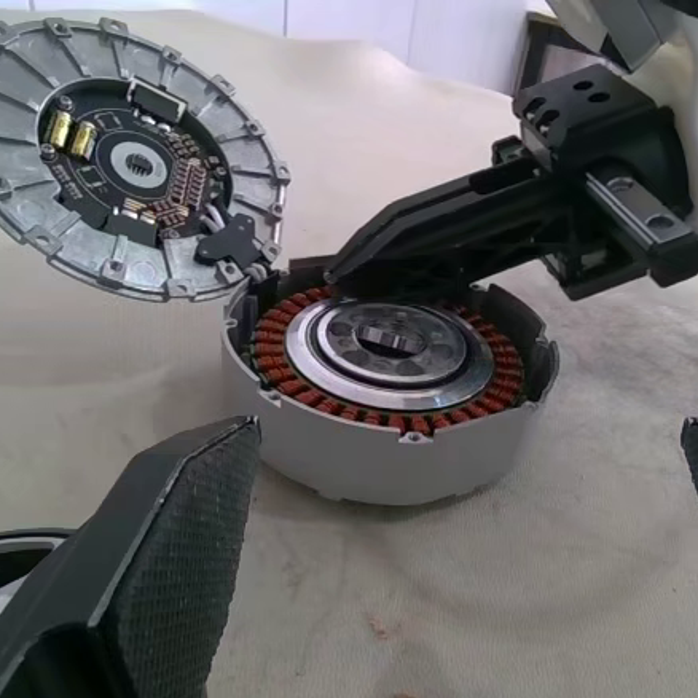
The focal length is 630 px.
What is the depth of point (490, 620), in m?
0.138
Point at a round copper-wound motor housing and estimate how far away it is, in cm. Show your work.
Pixel: (413, 450)
Edge pixels: (225, 369), (540, 407)
Size in pixels = sqrt((540 - 225)^2 + (407 - 369)^2) = 317 px
Real size: about 8.3 cm
Distance = focal length * real size / size in pixels = 630 * 8.3 / 317 = 16.5 cm
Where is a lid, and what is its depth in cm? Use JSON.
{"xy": [118, 160], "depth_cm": 16.3}
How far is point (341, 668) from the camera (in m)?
0.125
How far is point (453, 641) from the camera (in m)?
0.133
